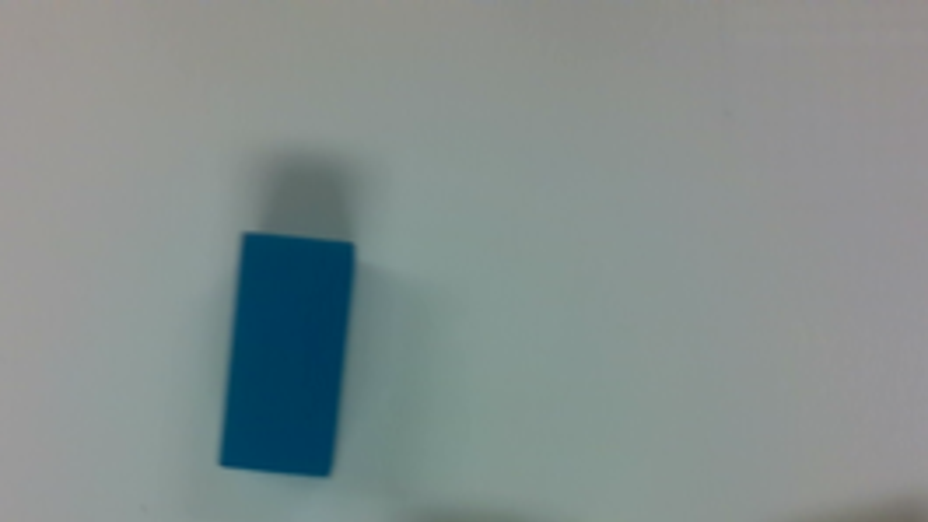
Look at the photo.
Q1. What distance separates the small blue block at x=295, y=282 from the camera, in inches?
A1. 10.6 in

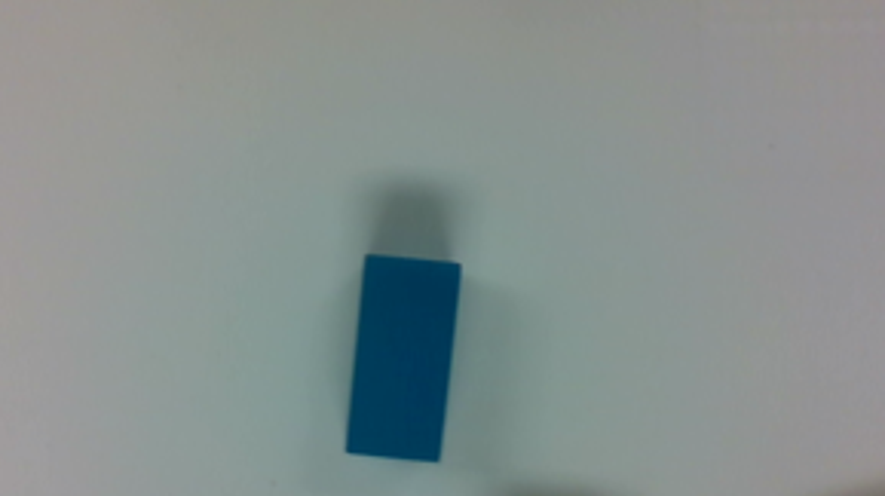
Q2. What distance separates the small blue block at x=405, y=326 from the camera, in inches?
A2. 11.0 in

